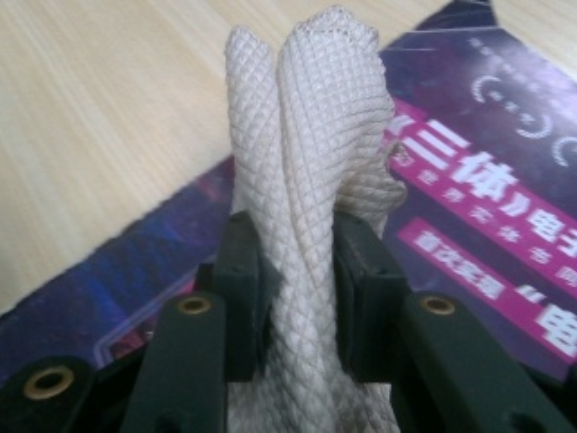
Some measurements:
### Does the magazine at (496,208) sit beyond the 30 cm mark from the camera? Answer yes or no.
No.

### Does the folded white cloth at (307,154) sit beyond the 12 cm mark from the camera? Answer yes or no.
No.

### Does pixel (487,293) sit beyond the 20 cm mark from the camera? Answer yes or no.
No.

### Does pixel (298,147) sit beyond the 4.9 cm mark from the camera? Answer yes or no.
Yes.

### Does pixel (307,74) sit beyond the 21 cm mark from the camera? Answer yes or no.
No.

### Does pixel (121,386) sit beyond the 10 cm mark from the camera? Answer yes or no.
No.

